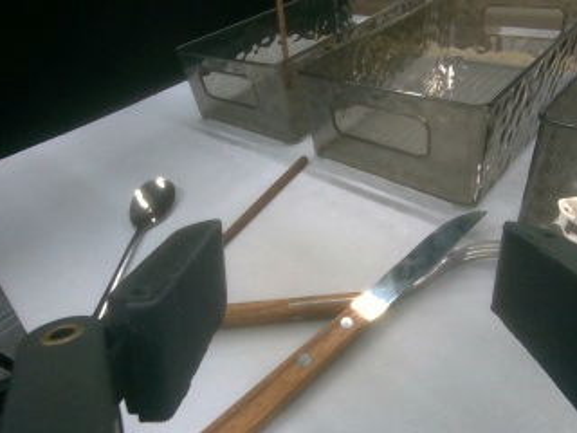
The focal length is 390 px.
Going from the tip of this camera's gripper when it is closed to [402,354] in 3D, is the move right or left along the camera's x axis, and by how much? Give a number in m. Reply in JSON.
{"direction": "right", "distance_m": 0.038}

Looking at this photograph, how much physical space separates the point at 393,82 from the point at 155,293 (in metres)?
0.39

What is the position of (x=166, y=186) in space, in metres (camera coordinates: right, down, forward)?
(-0.099, -0.025, 0.333)

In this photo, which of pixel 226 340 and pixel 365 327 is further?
pixel 226 340

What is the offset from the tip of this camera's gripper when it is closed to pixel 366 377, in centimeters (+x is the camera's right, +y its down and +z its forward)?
(1.9, 7.2, 7.5)

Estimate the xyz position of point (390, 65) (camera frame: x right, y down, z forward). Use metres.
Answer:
(0.103, -0.152, 0.387)

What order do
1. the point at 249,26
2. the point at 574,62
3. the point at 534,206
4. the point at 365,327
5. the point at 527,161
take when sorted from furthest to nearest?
1. the point at 249,26
2. the point at 574,62
3. the point at 527,161
4. the point at 534,206
5. the point at 365,327

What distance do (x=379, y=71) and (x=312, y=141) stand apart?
98mm

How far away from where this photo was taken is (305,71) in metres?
0.31

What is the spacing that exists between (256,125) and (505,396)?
0.31 m

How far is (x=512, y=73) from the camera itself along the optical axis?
404 millimetres

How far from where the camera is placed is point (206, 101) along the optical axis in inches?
17.00

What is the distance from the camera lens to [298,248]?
0.27m

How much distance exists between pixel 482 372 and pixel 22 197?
408mm

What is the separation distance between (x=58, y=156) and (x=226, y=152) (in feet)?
0.64

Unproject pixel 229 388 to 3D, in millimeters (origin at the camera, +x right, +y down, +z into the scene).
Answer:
(-29, 85, 197)

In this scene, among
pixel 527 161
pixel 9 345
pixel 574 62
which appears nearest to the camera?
pixel 527 161

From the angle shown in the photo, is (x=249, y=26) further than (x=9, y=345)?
No

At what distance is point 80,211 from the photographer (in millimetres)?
351

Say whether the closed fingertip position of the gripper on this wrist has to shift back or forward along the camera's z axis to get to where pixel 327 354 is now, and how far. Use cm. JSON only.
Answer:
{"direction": "forward", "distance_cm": 7.3}

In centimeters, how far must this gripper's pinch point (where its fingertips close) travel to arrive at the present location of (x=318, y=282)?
13.2

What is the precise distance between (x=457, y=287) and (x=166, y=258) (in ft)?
0.60

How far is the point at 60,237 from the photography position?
1.071 feet

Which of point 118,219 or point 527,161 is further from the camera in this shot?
point 118,219

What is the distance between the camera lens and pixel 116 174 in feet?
1.29

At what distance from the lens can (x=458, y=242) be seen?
24.0 cm

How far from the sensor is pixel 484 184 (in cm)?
25.5
